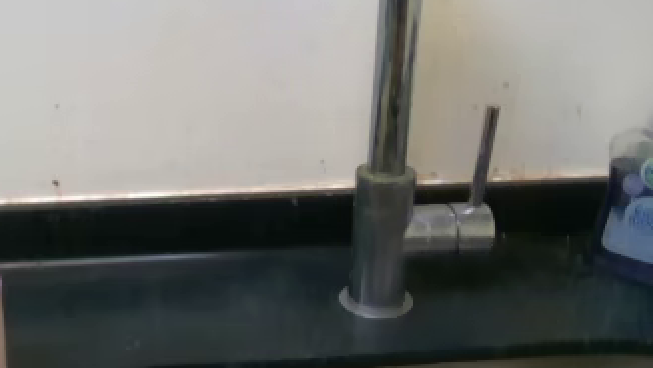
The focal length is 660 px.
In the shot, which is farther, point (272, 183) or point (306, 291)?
point (272, 183)

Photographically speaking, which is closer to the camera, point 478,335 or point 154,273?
point 478,335

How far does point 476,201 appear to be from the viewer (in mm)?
447

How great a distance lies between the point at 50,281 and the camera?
44.7cm

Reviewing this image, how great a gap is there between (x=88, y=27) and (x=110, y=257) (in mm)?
168

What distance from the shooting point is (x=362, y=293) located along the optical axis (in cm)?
42.6

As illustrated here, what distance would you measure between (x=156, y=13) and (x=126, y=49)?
3.2cm

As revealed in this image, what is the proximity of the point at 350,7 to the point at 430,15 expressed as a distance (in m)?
0.059

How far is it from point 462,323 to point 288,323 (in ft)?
0.361

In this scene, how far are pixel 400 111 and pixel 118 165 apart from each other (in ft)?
0.695

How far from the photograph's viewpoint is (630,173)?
0.481m

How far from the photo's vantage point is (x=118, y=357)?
37.2 cm

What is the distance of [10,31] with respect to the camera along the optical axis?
16.79 inches

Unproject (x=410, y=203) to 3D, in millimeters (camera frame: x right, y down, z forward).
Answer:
(50, 12, 410)

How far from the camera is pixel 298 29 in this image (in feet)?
1.531

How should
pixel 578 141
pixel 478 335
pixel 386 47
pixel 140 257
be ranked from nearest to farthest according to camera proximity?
pixel 386 47 → pixel 478 335 → pixel 140 257 → pixel 578 141

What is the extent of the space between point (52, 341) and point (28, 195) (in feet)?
0.430

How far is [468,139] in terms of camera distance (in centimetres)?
52.3

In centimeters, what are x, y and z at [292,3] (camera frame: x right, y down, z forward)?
(-2.5, -12.3, 46.0)

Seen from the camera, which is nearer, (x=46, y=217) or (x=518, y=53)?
(x=46, y=217)

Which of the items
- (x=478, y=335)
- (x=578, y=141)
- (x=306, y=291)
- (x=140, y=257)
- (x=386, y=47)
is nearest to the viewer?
(x=386, y=47)

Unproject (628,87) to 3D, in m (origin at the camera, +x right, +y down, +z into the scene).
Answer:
(0.225, -0.071, 0.536)

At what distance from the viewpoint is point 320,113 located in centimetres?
48.8
